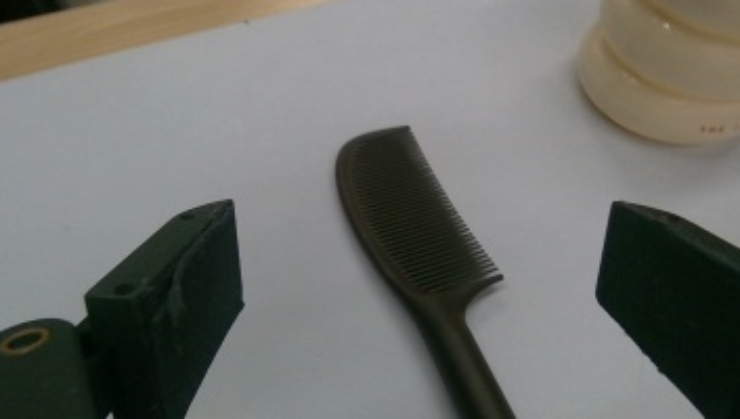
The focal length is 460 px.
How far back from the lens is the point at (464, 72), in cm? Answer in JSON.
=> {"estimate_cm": 28.4}
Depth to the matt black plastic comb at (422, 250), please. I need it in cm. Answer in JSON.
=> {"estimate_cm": 21.0}
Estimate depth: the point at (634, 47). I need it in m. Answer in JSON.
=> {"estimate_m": 0.221}
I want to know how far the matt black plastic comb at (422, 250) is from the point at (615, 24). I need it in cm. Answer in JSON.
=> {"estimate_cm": 15.0}
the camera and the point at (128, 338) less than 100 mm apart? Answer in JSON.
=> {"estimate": true}
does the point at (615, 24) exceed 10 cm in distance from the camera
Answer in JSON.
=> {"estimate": true}
